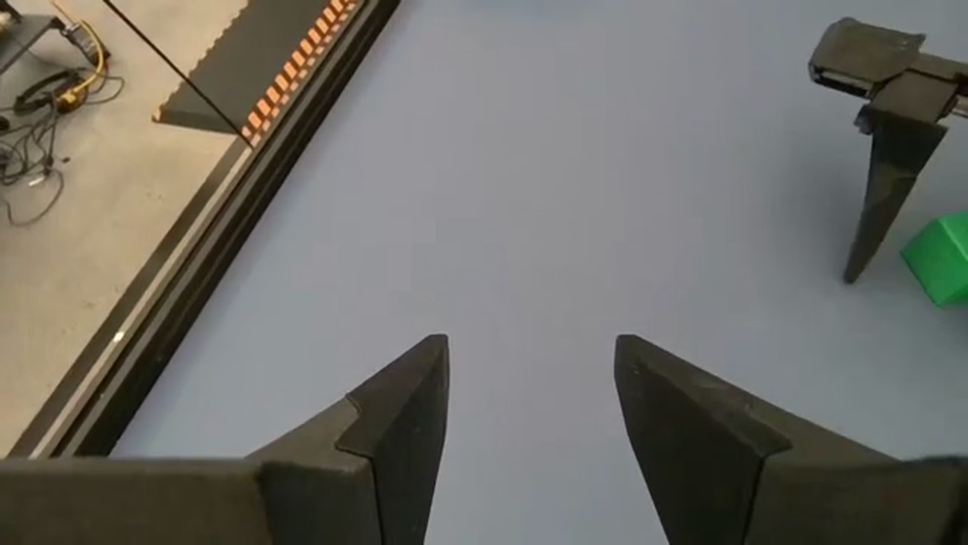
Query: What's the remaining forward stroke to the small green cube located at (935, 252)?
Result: Looks like 11.0cm.
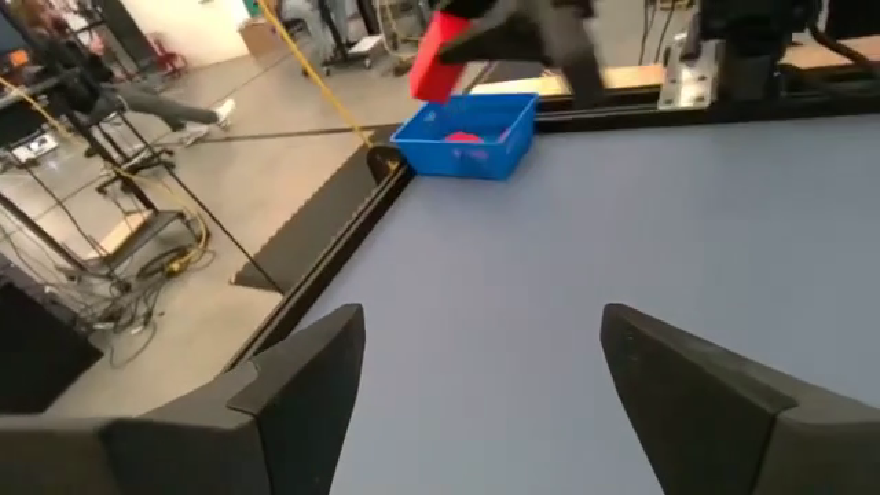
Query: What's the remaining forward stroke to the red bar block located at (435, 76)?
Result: Looks like 24.5cm.
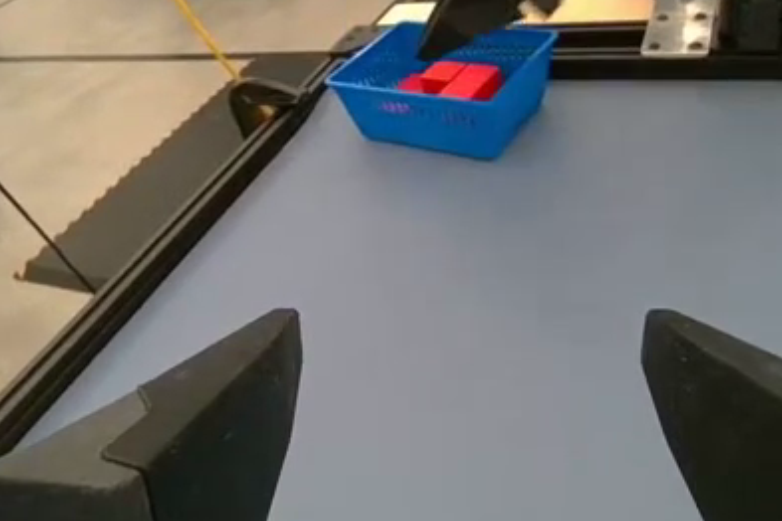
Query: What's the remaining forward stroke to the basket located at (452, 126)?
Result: Looks like 37.3cm.
